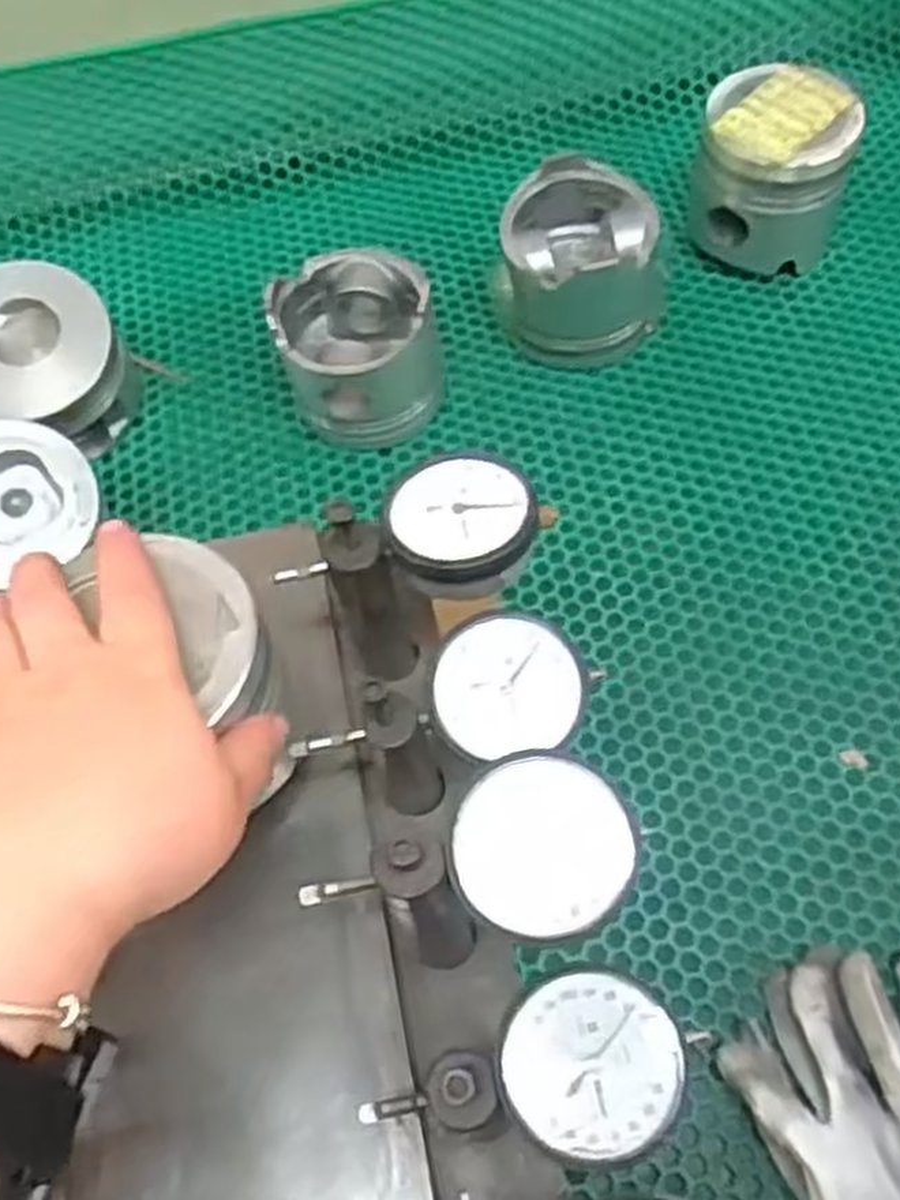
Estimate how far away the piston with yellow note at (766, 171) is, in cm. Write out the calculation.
Opposite edges: (774, 62), (774, 276)
Real size ≈ 13.5 cm
Apparent size = 276 − 62 = 214 px
Focal length ≈ 1080 px
Distance = focal length × real size / apparent size = 1080 × 13.5 / 214 = 68.1 cm
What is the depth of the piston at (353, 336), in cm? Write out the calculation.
Opposite edges: (353, 248), (353, 448)
Real size ≈ 12.2 cm
Apparent size = 448 − 248 = 200 px
Distance = focal length × real size / apparent size = 1080 × 12.2 / 200 = 65.9 cm
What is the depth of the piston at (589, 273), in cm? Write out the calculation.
Opposite edges: (578, 154), (578, 367)
Real size ≈ 13.2 cm
Apparent size = 367 − 154 = 213 px
Distance = focal length × real size / apparent size = 1080 × 13.2 / 213 = 66.9 cm
